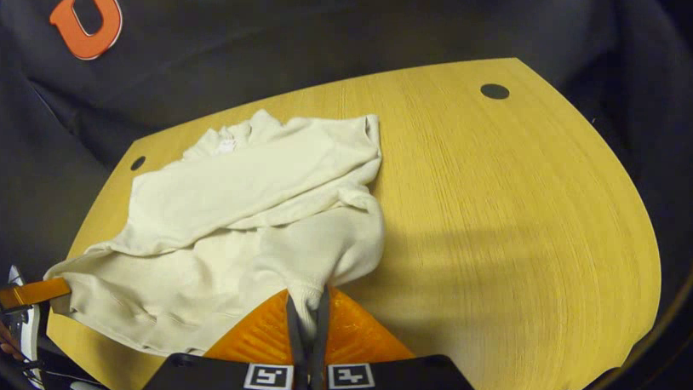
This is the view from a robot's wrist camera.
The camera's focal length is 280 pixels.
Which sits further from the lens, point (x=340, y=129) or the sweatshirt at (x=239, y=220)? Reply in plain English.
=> Between the sweatshirt at (x=239, y=220) and point (x=340, y=129), the greater distance from the camera belongs to point (x=340, y=129).
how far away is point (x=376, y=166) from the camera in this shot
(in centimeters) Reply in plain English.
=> Looking through the camera, point (x=376, y=166) is about 35.9 cm away.
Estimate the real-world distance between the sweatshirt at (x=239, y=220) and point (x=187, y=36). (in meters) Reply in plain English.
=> The distance of the sweatshirt at (x=239, y=220) from point (x=187, y=36) is about 0.491 m.
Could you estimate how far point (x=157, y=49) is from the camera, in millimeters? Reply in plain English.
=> Point (x=157, y=49) lies at roughly 441 mm from the camera.
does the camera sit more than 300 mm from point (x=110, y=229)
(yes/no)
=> yes
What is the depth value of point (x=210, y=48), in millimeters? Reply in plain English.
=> Point (x=210, y=48) is at a depth of 469 mm.
